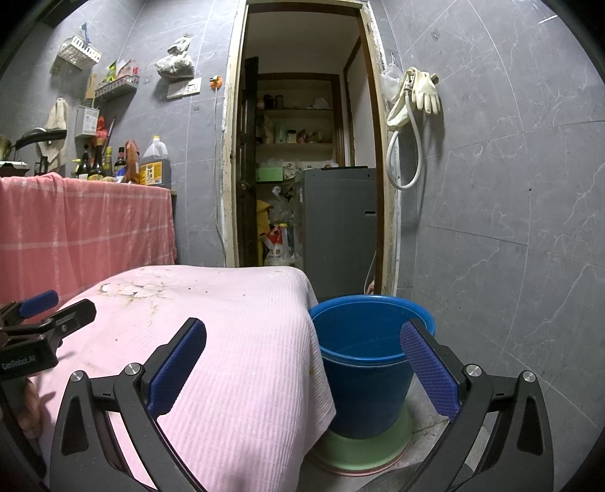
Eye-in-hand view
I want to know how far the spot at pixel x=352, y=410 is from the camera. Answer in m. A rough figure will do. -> 0.4m
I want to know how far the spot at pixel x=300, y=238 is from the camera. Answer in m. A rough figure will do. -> 1.5m
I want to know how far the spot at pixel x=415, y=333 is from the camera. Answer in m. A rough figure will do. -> 0.1m
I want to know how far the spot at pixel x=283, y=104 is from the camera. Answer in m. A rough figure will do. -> 2.0m
